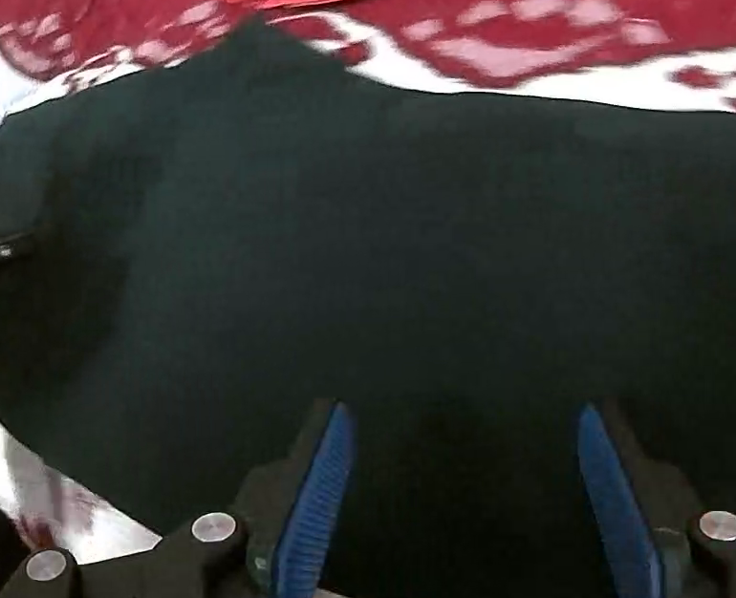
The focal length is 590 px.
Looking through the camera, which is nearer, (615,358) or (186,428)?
(615,358)

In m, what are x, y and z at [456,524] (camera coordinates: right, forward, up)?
(0.021, 0.138, -0.056)

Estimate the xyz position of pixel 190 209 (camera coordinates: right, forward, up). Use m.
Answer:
(-0.070, 0.221, 0.034)

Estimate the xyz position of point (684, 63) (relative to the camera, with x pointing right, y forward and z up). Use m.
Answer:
(0.116, 0.183, 0.088)

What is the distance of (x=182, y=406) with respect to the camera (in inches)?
7.37

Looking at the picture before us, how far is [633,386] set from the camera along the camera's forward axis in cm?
12.8

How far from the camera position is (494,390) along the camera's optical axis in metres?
0.145

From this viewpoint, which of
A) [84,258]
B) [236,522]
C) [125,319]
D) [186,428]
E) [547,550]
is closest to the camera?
[236,522]

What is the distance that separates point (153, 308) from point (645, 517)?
0.182m

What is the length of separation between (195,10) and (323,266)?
12.49 inches

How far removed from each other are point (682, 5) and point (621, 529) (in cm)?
22.0

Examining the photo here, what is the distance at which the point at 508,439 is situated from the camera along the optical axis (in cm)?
13.9

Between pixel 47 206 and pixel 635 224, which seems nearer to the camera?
pixel 635 224

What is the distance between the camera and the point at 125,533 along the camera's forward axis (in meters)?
0.217

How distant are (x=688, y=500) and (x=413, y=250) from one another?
113mm

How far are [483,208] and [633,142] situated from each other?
0.049 meters

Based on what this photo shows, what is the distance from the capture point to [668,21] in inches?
7.77

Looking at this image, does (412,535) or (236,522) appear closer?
(236,522)

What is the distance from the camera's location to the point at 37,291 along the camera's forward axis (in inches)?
9.85

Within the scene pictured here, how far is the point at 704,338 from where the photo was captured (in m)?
0.123

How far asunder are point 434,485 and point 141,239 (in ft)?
0.511

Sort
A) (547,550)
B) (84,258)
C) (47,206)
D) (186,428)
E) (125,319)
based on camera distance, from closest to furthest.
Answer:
1. (547,550)
2. (186,428)
3. (125,319)
4. (84,258)
5. (47,206)

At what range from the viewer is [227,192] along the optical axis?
21.5 centimetres
